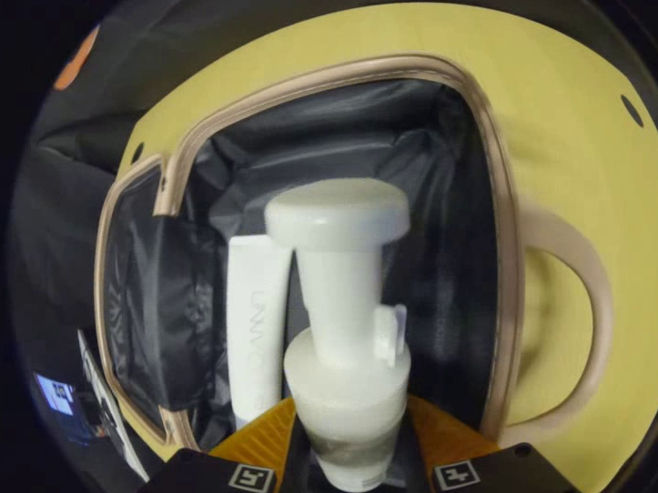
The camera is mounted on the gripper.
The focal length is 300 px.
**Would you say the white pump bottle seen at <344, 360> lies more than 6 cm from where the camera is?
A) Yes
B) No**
A)

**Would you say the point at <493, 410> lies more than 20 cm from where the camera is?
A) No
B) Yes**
A)

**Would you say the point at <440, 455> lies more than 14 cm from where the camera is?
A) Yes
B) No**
B)

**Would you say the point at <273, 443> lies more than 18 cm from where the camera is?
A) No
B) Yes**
A)

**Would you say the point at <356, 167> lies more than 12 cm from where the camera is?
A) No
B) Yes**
B)

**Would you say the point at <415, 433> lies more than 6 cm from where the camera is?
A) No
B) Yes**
B)

